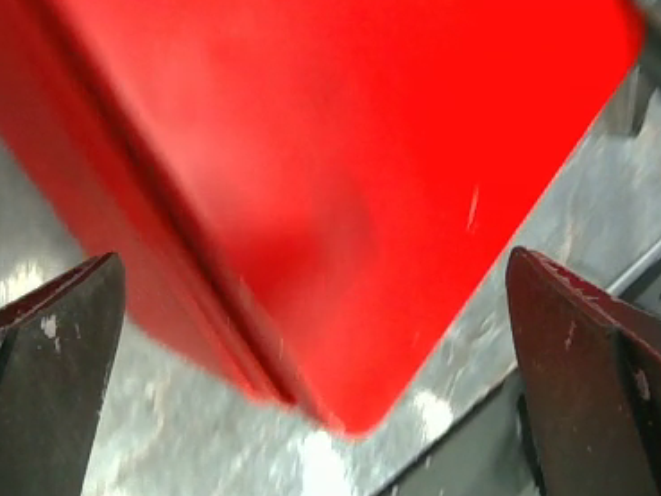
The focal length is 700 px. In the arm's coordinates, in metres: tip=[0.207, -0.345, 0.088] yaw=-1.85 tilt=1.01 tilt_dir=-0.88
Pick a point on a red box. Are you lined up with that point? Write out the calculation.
Red box: pixel (285, 11)
Spot straight below the gripper: (300, 267)
Offset right in the image ~ -0.004 m
Offset up in the image ~ 0.054 m
Image right, in the arm's axes = (cos(yaw), sin(yaw)) = (cos(-1.85), sin(-1.85)) = (-0.276, -0.961)
Image up, in the arm's axes = (-sin(yaw), cos(yaw)) = (0.961, -0.276)
Move = offset right * image right + offset up * image up = -0.004 * (-0.276, -0.961) + 0.054 * (0.961, -0.276) = (0.053, -0.011) m
New position = tip + move = (0.207, -0.345) + (0.053, -0.011) = (0.260, -0.356) m
Distance to move = sqrt(0.053**2 + (-0.011)**2) = 0.054 m
Lined up (within 0.02 m)? 0.054 >= 0.02, so no
